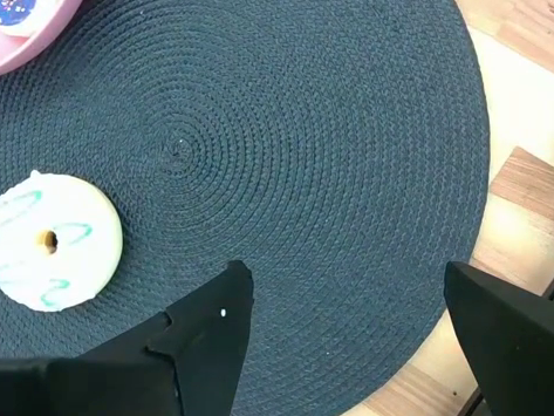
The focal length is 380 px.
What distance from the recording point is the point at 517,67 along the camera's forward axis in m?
0.204

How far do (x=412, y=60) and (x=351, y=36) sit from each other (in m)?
0.039

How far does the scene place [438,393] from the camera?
216 mm

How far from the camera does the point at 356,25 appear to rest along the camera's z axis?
222 millimetres

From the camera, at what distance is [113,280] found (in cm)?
26.1

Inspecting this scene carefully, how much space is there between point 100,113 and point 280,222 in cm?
14.1

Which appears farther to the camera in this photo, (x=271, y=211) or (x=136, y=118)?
(x=136, y=118)

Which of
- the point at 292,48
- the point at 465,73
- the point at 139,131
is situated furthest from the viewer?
the point at 139,131

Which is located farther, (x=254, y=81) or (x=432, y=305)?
(x=254, y=81)

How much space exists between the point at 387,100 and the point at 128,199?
17.6cm

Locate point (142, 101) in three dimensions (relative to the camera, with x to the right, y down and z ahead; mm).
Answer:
(-86, -69, 255)

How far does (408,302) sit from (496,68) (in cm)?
14.5

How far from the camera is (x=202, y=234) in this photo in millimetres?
247

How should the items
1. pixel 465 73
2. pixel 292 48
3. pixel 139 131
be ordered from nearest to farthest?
pixel 465 73 < pixel 292 48 < pixel 139 131

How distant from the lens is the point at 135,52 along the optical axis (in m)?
0.256

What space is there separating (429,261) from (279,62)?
0.150 meters

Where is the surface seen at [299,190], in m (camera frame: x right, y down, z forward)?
(0.014, -0.011, 0.231)

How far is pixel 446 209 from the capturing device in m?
0.211

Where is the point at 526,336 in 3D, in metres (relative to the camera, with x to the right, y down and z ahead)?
(0.047, 0.025, 0.067)

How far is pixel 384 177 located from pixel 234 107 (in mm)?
102

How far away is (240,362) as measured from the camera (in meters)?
0.095

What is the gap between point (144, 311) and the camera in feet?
0.840

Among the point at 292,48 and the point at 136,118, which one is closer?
the point at 292,48
